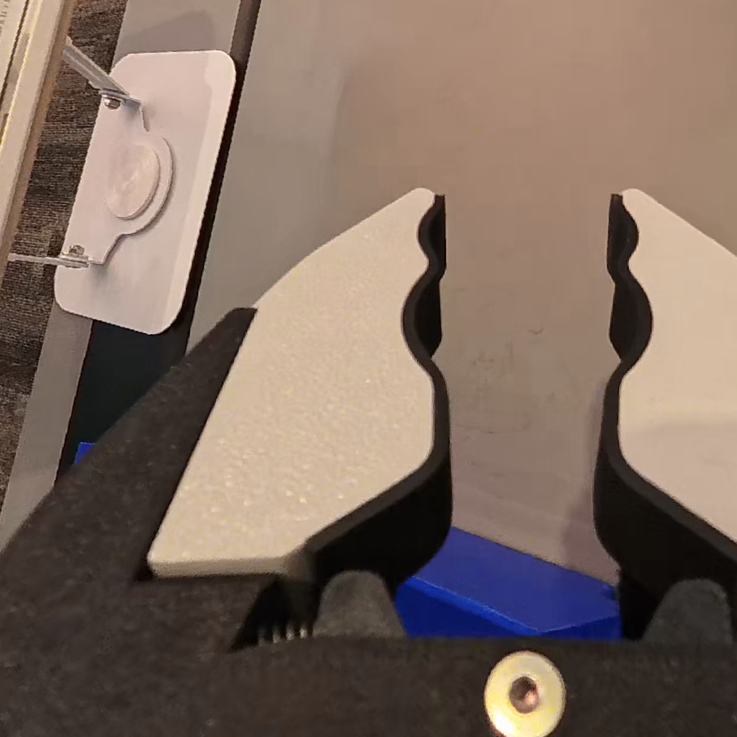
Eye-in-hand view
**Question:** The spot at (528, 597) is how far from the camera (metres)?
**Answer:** 0.285

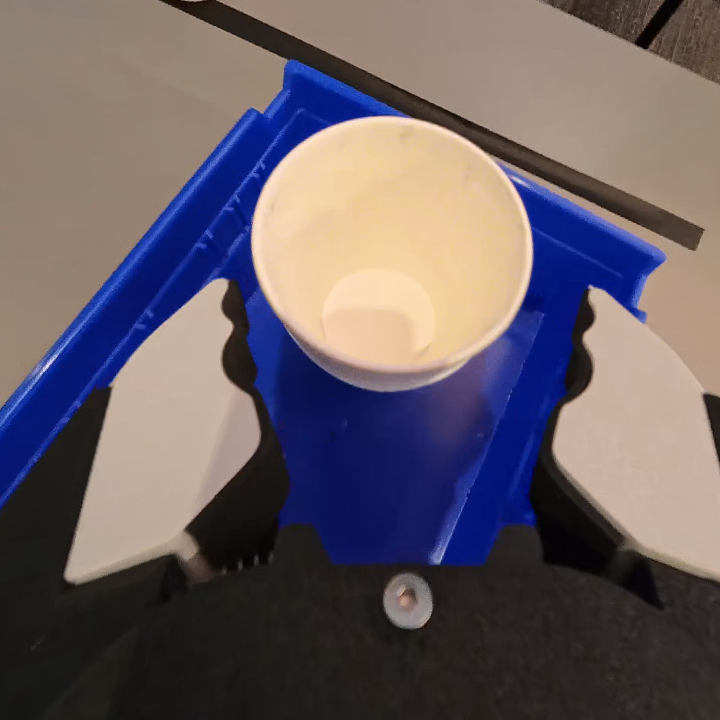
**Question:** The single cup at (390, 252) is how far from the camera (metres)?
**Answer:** 0.178

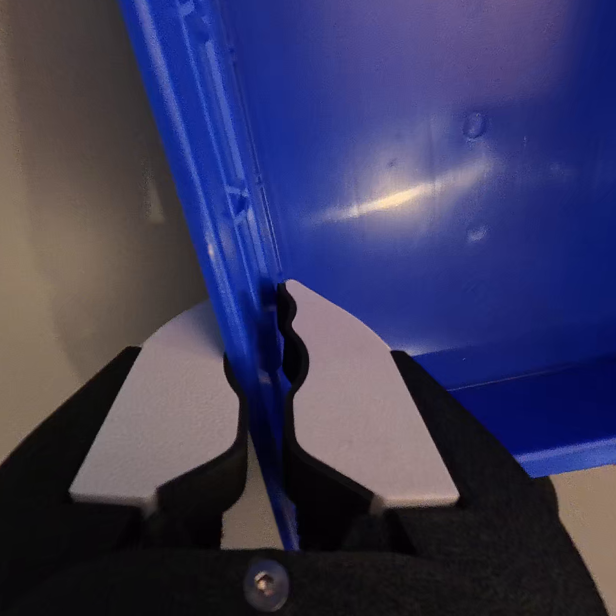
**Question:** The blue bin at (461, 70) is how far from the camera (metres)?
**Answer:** 0.165

